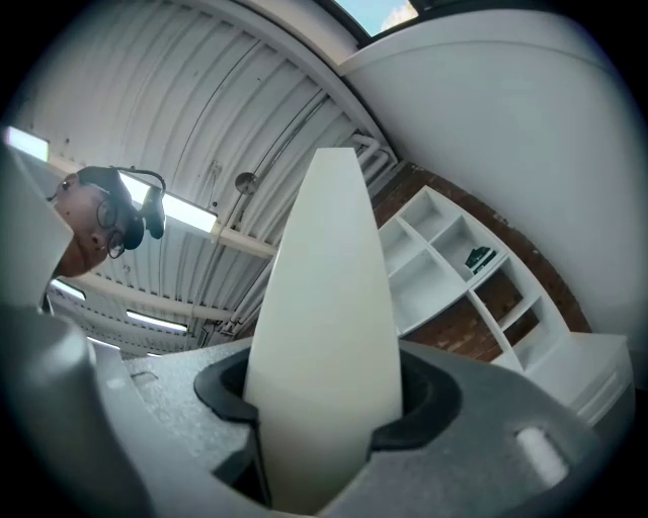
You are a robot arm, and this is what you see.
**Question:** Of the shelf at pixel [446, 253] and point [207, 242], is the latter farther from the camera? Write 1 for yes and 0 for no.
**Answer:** 1

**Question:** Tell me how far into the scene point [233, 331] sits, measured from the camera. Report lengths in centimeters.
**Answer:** Roughly 291.5 centimeters.

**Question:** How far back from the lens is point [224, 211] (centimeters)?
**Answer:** Point [224, 211] sits about 163.0 centimeters away.

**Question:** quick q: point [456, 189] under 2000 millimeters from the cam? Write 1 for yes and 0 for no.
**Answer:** 1

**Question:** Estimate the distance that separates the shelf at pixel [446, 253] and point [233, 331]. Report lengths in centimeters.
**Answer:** Roughly 386.9 centimeters in a straight line.

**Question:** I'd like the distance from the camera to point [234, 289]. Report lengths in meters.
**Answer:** That's 2.667 meters.

